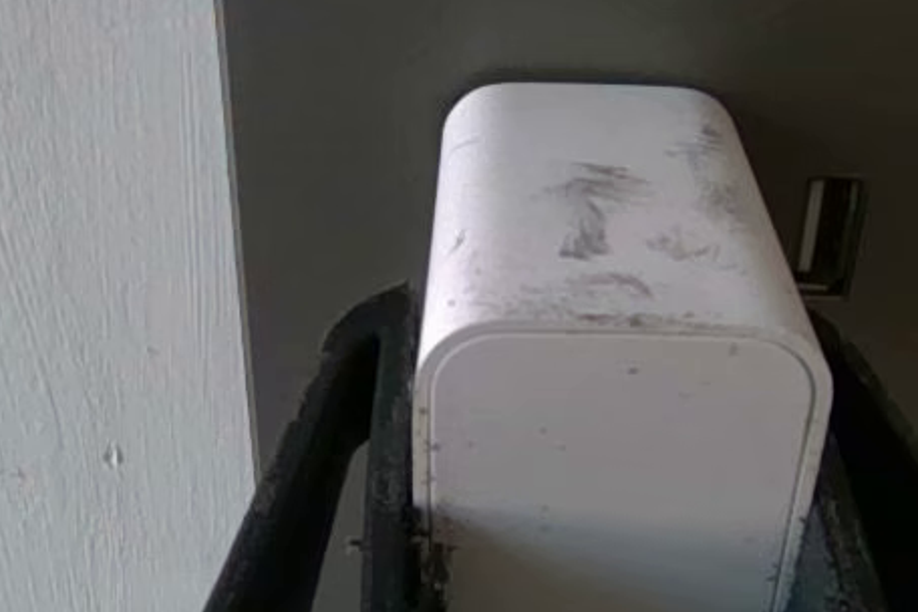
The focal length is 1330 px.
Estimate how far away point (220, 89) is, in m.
0.143
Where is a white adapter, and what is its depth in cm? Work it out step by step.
Location: (617, 357)
Endpoints: (416, 467), (815, 477)
Apparent size = √((815 − 416)² + (477 − 467)²) = 399 px
Actual size ≈ 2.9 cm
Distance from the camera = focal length × actual size / apparent size = 1330 × 2.9 / 399 = 9.7 cm
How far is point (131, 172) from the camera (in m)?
0.149
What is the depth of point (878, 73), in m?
0.128
